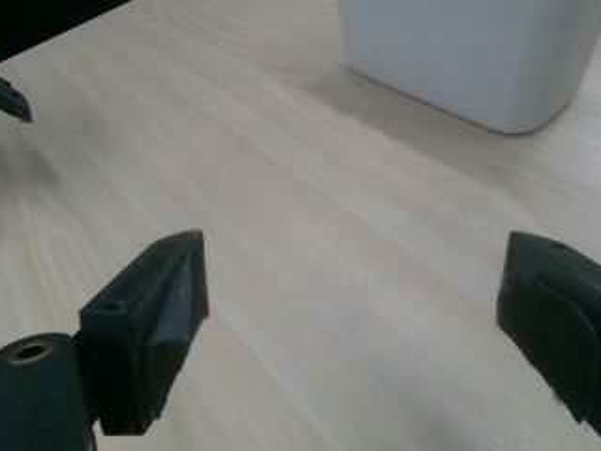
What depth would a depth sensor at the camera report for the tub at column 481, row 57? Use cm. Tell me briefly.
19.3 centimetres.
Tell which is farther away: the surface at column 265, row 431 or the surface at column 237, row 130. Tell me briefly.
The surface at column 237, row 130 is more distant.
Which is closer: the surface at column 96, row 342, the surface at column 494, row 235? Tell me briefly.
I'd say the surface at column 96, row 342.
Which is the more faraway one, the surface at column 335, row 386 or the surface at column 160, row 132? Tell me briefly.
My answer is the surface at column 160, row 132.
Find out if the surface at column 121, row 121 is farther than 44 centimetres from the camera
True or false?
false
What is the distance between the surface at column 96, row 342 and the tub at column 481, row 57, measured point to point? Use cm. Tell me briefly.
Roughly 20.2 centimetres in a straight line.
